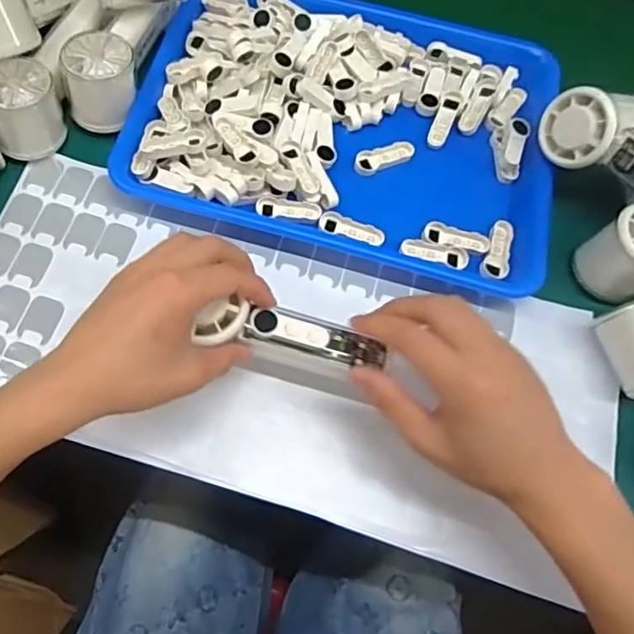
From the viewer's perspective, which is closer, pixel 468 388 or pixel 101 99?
pixel 468 388

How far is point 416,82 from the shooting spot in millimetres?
501

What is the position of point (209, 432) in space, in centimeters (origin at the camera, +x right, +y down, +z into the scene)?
(-7.6, 7.8, 38.7)

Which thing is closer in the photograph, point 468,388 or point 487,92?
point 468,388

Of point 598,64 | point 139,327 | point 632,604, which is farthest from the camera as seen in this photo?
point 598,64

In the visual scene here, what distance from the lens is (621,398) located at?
0.43m

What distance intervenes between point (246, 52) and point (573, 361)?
35.1cm

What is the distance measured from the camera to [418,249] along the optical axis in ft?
1.47

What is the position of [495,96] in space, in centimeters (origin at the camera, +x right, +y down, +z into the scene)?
(14.9, -19.0, 49.3)

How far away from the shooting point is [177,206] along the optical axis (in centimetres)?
42.0

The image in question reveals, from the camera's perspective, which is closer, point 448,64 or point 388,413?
point 388,413

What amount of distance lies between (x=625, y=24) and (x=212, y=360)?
3.785 ft

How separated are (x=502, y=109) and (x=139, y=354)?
392 millimetres

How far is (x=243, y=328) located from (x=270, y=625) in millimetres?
359

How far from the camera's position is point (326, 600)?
516 mm

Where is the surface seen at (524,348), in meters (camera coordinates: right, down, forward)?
(0.150, 0.021, 0.444)

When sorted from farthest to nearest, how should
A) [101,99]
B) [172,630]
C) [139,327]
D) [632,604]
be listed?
1. [172,630]
2. [101,99]
3. [632,604]
4. [139,327]

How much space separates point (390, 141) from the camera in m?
0.48

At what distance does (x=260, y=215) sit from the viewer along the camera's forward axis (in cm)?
43.7

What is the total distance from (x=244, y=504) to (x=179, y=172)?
34.7 centimetres

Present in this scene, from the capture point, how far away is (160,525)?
0.54 m

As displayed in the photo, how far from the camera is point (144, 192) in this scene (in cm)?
41.8

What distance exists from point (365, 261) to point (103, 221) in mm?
205
